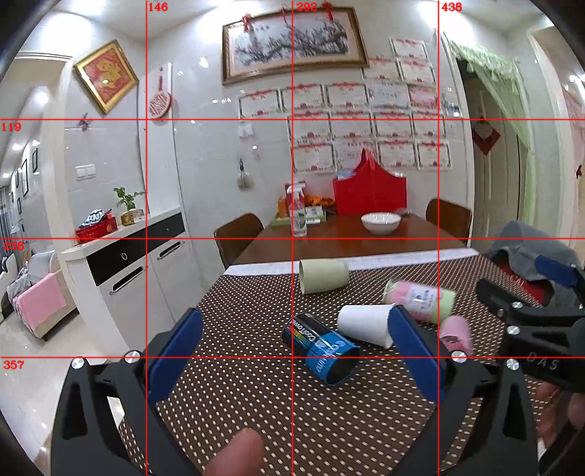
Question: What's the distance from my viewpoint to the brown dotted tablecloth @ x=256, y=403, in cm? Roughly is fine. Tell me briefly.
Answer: Around 25 cm.

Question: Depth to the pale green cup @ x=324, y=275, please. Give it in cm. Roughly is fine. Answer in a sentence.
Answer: That's 49 cm.

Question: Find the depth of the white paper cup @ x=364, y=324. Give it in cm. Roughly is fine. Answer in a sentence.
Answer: The depth is 32 cm.

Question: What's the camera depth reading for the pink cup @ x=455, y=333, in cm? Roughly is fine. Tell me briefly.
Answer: Roughly 24 cm from the viewpoint.

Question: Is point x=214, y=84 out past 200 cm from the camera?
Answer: no

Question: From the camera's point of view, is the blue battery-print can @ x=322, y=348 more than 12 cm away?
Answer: yes

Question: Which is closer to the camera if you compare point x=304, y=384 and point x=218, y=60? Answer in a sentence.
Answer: I'd say point x=304, y=384.

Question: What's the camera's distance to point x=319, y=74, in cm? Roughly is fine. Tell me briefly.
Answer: 113 cm.

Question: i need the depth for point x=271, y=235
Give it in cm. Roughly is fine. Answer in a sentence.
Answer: Its depth is about 103 cm.

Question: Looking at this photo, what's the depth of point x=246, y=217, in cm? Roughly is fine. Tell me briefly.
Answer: 117 cm or so.

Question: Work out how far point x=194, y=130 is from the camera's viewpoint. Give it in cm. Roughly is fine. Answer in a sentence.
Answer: It's roughly 133 cm from the lens.

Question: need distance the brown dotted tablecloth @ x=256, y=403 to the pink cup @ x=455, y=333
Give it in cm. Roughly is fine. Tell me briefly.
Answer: About 29 cm apart.

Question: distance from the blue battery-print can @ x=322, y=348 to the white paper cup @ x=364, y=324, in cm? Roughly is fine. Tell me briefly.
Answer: 9 cm or so.

